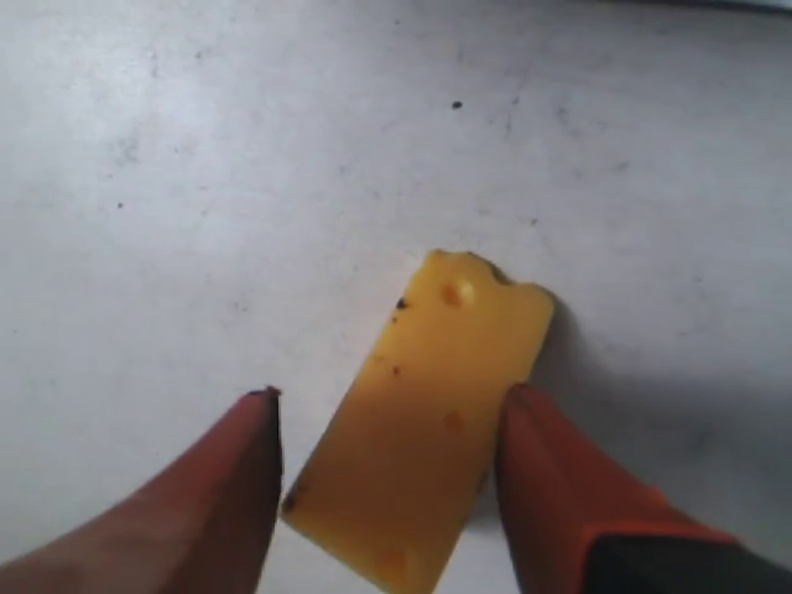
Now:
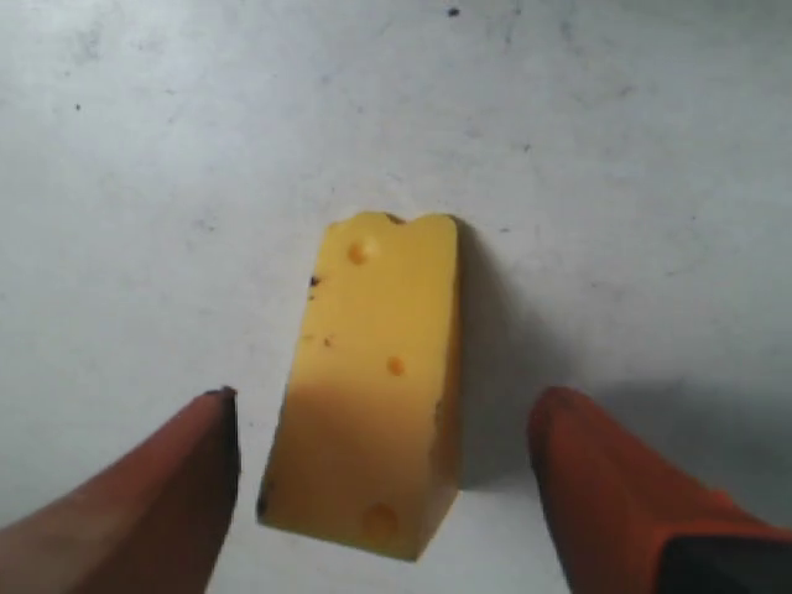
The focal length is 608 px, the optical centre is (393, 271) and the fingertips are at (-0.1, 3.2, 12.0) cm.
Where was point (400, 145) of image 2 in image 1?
[415, 224]
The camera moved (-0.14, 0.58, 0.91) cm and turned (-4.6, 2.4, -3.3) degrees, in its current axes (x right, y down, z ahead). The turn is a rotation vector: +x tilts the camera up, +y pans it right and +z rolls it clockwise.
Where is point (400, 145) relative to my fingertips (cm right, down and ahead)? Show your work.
Same point in image 1: (415, 224)
Lens distortion: small
Without the rotation = (415, 224) rotated by (4.6, -2.4, 3.3) degrees = (394, 175)
Shift in y = 175 - 145 = 30 px
Pixels from centre = 175 - 271 = -96 px
Depth = (focal length × move down - pixels from centre × move ahead) / shift = (608 × 0.58 - (-96) × 0.91) / 30 = (352.64 - (-87.36)) / 30 = 440 / 30 = 14.7 cm
Right of the camera = (x - centre x) × depth / focal length = (400 - 393) × 14.7 / 608 = 0.2 cm
Down from the camera = (y - centre y) × depth / focal length = (145 - 271) × 14.7 / 608 = -3.0 cm
From the fingertips = (right, down, depth) - fingertips = (0.2, -3.0, 14.7) - (-0.1, 3.2, 12.0) = (0.3, -6.2, 2.7) cm
Between the fingers? no
